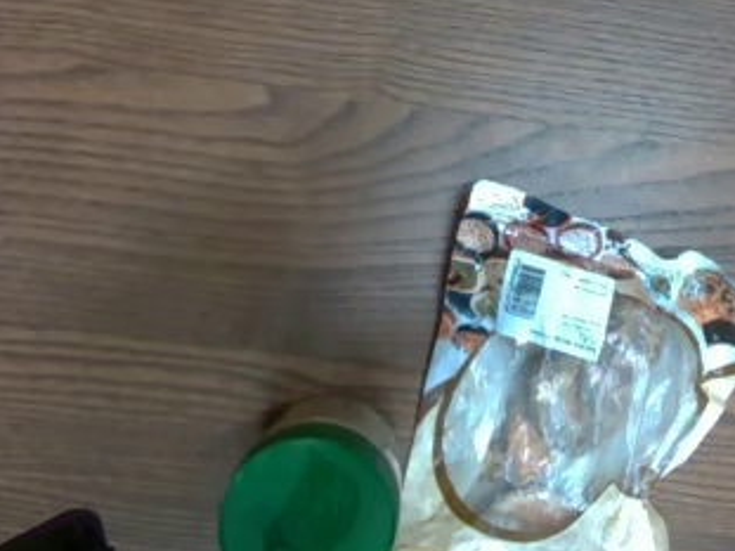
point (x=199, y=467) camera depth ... 376 mm.
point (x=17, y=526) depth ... 382 mm.
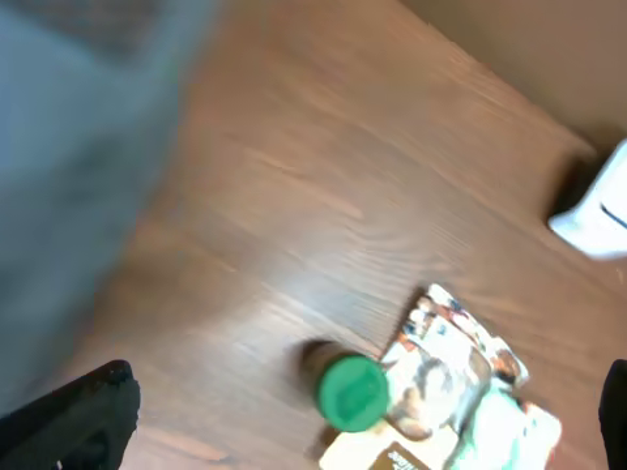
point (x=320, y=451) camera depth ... 440 mm.
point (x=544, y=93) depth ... 527 mm.
